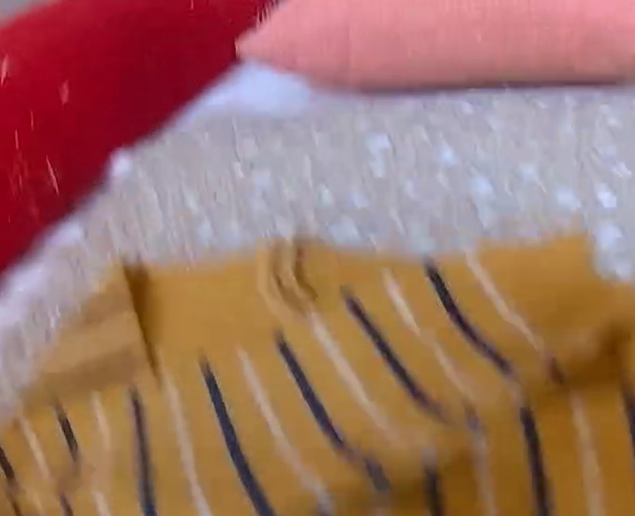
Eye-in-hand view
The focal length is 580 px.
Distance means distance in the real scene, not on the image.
Input: The spot at <147, 407> from the spot at <336, 272>, distance?
Output: Around 132 mm, point to point.
Input: what is distance of the spot at <443, 483> to the camera
Output: It's about 207 mm away.
Input: I'd like to know which is nearer the camera: the sweater seen at <451, 447> or the spot at <500, 40>.
Output: Closer: the sweater seen at <451, 447>
Input: If I'm looking through this camera, how far away is the spot at <351, 21>?
Output: 490 mm or so.
Input: For this image, determine the depth of the spot at <10, 192>.
Output: The camera is 459 mm from the spot at <10, 192>.
Input: Tell me the distance from the viewpoint to the spot at <336, 272>.
Output: It's roughly 341 mm from the lens.
